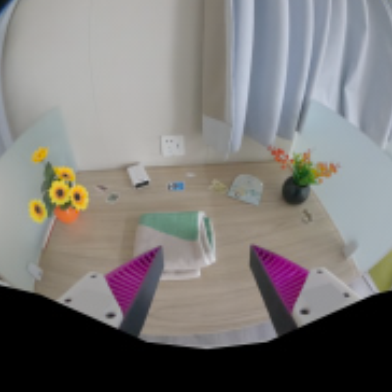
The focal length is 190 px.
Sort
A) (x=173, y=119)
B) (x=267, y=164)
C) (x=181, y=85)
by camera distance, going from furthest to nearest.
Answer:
1. (x=267, y=164)
2. (x=173, y=119)
3. (x=181, y=85)

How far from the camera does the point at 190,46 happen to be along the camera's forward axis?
448mm

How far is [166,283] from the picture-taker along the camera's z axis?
1.414ft

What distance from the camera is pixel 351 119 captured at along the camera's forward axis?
69.8 centimetres

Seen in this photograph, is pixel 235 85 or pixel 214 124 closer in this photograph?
pixel 235 85

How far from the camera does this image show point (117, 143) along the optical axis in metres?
0.671

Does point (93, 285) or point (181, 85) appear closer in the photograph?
point (93, 285)

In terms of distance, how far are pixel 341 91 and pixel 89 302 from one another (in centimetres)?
109.3

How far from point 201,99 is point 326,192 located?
0.559 m

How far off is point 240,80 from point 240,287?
0.527m

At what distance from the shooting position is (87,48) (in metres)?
0.390

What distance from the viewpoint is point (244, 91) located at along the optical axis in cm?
44.2

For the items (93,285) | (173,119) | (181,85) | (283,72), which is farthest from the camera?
(173,119)

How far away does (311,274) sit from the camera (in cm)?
9.2

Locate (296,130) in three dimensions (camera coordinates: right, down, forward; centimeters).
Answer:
(38.4, -24.7, 62.0)

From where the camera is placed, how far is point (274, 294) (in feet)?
0.295

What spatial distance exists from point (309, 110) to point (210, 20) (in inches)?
18.84

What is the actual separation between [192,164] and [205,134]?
0.198 metres

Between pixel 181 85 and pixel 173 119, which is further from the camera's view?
pixel 173 119

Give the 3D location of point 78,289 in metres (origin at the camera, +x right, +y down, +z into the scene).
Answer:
(-0.067, 0.055, 0.080)

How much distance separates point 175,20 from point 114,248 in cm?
70.8

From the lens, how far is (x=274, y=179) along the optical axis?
2.313ft

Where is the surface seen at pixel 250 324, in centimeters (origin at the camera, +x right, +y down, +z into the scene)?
(12.0, 30.2, 34.6)
